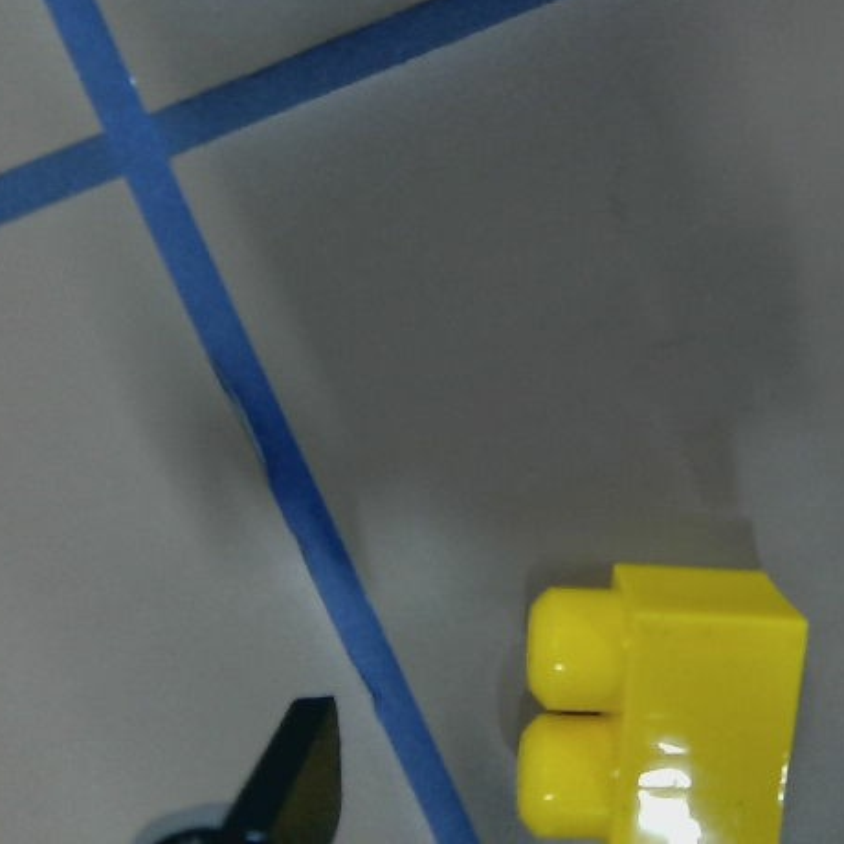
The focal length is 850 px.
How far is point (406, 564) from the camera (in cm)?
19.3
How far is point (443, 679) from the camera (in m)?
0.198
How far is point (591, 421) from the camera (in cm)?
19.1
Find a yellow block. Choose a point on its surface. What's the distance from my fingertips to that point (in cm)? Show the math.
Where the fingertips would meet: pixel (602, 711), depth ~ 16.0 cm
Yellow block: pixel (681, 661), depth ~ 16.9 cm
Forward = object depth - fingertip depth = 16.9 - 16.0 = 0.9 cm
Right of the fingertips ~ 1.6 cm
Down from the fingertips ~ -0.7 cm
Total distance = sqrt(forward**2 + right**2 + down**2) = sqrt(0.9**2 + 1.6**2 + (-0.7)**2) = 2.0 cm
